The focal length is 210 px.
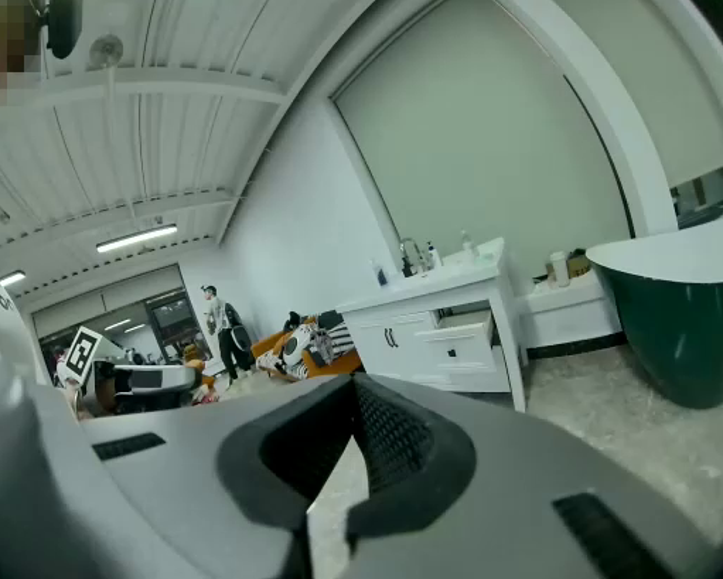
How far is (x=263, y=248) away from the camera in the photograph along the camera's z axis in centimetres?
296.8

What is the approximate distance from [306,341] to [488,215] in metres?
1.680

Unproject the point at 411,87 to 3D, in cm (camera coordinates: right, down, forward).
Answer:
(37.8, -147.8, 116.1)

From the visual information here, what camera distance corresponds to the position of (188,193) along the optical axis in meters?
2.335

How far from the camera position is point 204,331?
3.726 meters

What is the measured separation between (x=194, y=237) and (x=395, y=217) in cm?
431.1

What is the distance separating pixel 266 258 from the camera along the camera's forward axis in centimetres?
301.7

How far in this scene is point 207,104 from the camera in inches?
49.43

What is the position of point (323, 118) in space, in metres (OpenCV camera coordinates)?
(-0.332, -1.489, 1.513)

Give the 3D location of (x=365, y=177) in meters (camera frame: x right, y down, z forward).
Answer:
(0.037, -0.916, 1.611)

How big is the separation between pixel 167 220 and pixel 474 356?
4.255m

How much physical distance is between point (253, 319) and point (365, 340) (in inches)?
150.94

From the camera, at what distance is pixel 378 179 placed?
1644mm

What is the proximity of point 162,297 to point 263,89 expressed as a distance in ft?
14.273

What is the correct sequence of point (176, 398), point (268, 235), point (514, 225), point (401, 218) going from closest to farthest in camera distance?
point (176, 398), point (514, 225), point (401, 218), point (268, 235)

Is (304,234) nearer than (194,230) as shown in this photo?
Yes

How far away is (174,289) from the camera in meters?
3.617

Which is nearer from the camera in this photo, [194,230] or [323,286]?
[323,286]

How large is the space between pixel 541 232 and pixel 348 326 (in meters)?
1.404

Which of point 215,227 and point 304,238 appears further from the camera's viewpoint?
point 215,227

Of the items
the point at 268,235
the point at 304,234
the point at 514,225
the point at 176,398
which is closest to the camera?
the point at 176,398

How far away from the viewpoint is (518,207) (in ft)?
3.654

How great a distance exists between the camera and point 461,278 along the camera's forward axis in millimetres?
832
